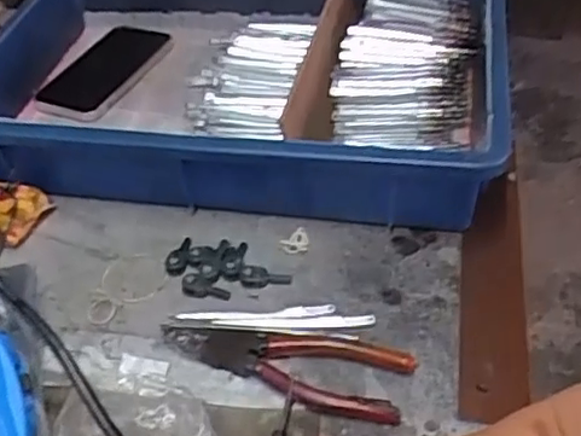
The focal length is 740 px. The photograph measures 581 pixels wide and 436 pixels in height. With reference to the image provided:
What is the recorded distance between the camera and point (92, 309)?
48.9 centimetres

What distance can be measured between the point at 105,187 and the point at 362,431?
0.265 meters

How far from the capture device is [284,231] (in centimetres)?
53.3

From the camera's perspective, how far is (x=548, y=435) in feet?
1.083

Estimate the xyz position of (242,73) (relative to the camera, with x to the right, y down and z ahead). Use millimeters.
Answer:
(-40, -121, 611)

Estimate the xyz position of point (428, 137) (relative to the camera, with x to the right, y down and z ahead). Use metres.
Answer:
(0.104, -0.062, 0.574)

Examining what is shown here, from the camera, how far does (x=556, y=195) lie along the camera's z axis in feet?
4.399

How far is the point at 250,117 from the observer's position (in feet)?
1.969

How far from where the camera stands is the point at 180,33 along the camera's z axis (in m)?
0.718

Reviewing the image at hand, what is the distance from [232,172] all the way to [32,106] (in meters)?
0.250

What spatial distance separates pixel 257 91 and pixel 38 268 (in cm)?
22.7

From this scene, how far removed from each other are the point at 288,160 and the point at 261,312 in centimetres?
10.1

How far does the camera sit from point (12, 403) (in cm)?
29.3

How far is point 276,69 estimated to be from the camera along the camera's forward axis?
2.032 ft

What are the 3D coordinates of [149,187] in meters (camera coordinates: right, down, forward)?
(-0.104, -0.022, 0.537)

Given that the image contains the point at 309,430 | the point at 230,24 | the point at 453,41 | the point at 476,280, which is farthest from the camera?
the point at 230,24

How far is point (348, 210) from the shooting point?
0.521m

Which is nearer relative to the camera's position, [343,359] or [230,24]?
[343,359]

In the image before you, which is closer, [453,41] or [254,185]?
[254,185]

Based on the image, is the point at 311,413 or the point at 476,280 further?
the point at 476,280

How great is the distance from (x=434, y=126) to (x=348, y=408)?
249 millimetres

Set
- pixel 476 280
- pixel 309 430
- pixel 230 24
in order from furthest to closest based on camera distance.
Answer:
pixel 230 24 > pixel 476 280 > pixel 309 430

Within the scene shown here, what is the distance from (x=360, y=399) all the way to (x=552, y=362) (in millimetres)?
773
